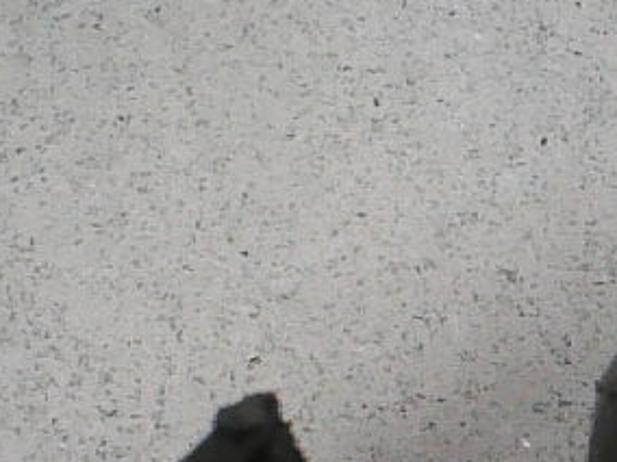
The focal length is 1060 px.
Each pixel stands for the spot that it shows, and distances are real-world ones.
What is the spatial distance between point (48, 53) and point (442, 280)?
6.66 inches

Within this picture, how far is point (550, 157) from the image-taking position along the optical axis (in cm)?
37.0

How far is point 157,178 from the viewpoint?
0.39 meters

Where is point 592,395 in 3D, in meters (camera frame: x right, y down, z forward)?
(0.091, 0.054, 0.336)

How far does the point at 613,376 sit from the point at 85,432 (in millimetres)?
256

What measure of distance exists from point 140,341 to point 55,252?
0.147ft

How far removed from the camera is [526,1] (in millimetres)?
396

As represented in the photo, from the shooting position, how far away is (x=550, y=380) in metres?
0.34

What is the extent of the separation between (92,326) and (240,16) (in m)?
0.13

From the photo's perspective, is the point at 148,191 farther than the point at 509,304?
Yes

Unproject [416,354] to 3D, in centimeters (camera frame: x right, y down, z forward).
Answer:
(3.5, 4.1, 34.9)

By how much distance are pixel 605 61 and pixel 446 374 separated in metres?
0.13

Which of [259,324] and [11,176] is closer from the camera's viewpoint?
[259,324]

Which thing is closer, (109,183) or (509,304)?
(509,304)

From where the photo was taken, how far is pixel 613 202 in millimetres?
361

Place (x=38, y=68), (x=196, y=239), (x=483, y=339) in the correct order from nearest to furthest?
1. (x=483, y=339)
2. (x=196, y=239)
3. (x=38, y=68)

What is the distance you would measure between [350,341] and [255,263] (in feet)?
0.14

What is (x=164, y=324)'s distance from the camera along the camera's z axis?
36.4 cm

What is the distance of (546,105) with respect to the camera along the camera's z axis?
37.8cm

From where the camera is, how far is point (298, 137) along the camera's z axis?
1.263ft

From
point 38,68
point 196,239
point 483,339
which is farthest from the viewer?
point 38,68

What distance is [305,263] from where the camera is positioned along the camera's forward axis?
366 mm

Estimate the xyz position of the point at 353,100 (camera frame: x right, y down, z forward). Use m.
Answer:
(0.016, -0.047, 0.388)
